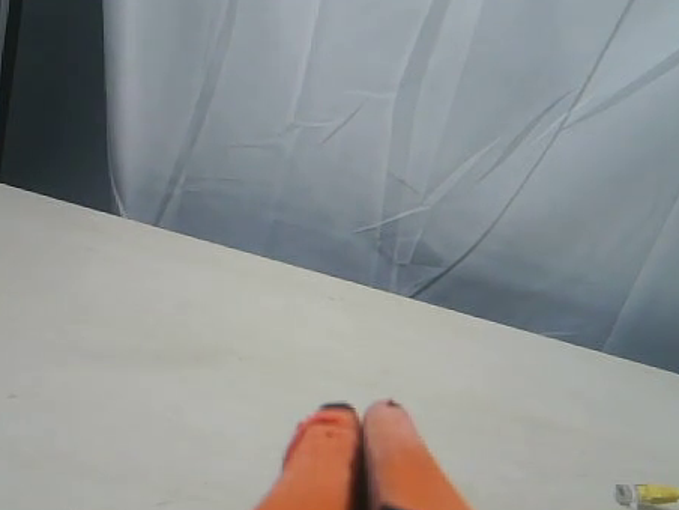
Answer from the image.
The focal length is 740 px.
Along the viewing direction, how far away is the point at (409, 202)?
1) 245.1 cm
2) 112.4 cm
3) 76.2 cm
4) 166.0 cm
3
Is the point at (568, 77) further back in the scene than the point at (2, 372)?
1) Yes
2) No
1
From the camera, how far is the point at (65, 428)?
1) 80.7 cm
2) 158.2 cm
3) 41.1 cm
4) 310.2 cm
3
